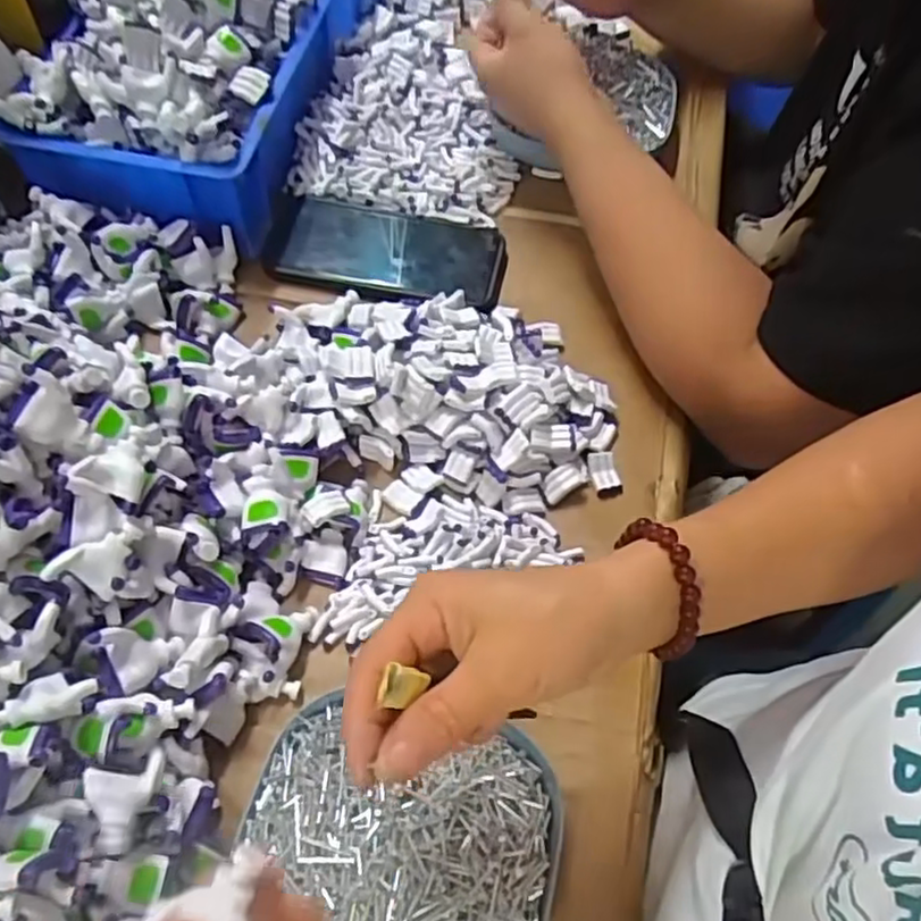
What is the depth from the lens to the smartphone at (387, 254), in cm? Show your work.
Opposite edges: (272, 235), (504, 274)
True size across the line of sight ≈ 16.6 cm
Size in the image = √((504 − 272)² + (274 − 235)²) = 235 px
Focal length ≈ 770 px
Distance from the camera = focal length × true size ÷ size in the image = 770 × 16.6 ÷ 235 = 54.4 cm
